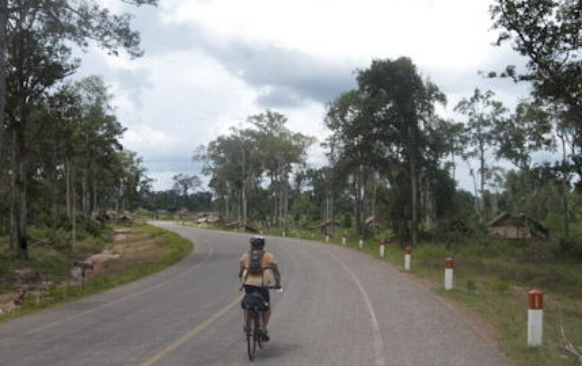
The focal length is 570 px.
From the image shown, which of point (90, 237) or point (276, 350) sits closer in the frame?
point (276, 350)

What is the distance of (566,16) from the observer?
2883 centimetres

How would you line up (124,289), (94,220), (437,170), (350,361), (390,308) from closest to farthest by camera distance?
(350,361) < (390,308) < (124,289) < (437,170) < (94,220)

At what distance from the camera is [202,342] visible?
904 centimetres

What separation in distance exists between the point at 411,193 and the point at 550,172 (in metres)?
12.2

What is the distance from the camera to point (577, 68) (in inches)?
1171

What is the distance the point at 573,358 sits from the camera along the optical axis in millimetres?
8048

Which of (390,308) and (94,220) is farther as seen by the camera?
(94,220)

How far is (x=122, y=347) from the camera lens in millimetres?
8738

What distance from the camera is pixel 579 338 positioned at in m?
10.1

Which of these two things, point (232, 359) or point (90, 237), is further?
point (90, 237)

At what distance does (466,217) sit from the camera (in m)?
50.8

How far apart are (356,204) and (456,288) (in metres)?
34.5

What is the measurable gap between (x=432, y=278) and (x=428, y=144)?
988 inches

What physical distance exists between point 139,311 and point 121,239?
148ft

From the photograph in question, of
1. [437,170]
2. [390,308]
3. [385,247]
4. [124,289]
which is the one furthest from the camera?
[437,170]

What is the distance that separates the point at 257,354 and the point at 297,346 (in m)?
0.88

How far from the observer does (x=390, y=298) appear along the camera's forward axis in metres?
14.7

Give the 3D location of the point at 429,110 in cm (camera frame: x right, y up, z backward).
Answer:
(1005, 531, -4361)

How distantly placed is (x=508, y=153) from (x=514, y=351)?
46.4m

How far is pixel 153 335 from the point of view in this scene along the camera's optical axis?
31.9 ft

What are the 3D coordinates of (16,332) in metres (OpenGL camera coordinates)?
(-5.42, -2.97, -10.66)

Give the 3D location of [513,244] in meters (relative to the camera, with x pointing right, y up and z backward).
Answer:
(15.24, -4.32, -41.36)
